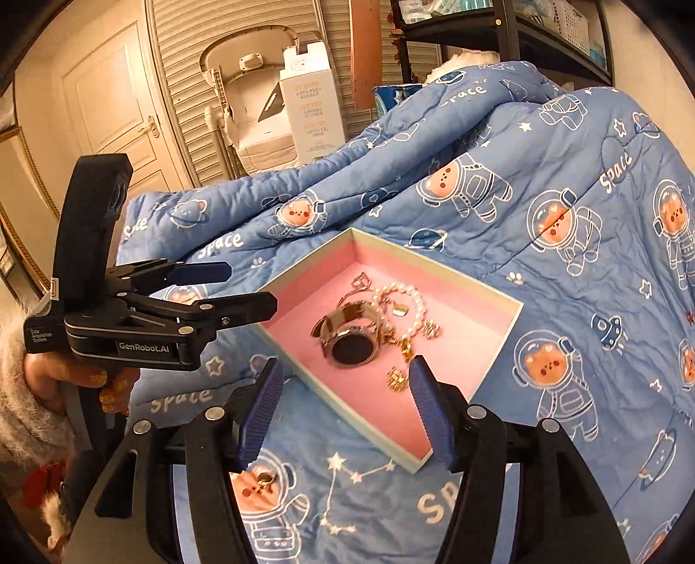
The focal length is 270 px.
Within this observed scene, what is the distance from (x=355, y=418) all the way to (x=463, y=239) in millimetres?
249

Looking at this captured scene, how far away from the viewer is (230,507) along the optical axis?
0.130 feet

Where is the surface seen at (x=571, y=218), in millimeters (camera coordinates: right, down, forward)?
(250, -83, 211)

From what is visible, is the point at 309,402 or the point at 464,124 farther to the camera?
the point at 464,124

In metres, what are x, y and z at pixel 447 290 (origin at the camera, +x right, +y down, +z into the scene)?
(0.094, -0.002, 0.239)

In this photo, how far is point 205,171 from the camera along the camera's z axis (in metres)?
1.195

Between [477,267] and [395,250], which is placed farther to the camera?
[477,267]

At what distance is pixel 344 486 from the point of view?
0.496 feet

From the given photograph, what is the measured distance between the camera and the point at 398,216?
32.7cm

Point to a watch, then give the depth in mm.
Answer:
[349, 342], 207 mm

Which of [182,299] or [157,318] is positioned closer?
[157,318]

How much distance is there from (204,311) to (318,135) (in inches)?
20.98

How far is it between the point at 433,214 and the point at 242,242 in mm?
249

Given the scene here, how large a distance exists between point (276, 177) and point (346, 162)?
0.356ft

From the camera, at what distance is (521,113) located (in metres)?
0.232

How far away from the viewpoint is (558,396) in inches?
6.26

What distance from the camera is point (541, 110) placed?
0.185 m

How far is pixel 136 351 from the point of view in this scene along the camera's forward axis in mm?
89
